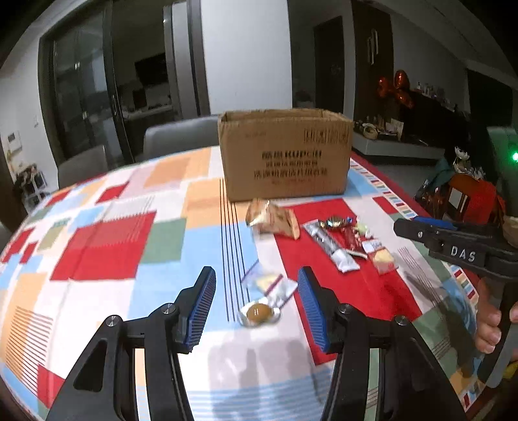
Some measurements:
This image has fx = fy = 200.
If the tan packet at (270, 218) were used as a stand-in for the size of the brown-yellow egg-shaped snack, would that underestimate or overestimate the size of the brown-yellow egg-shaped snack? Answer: overestimate
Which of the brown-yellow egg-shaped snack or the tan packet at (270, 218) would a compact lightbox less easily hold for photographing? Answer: the tan packet
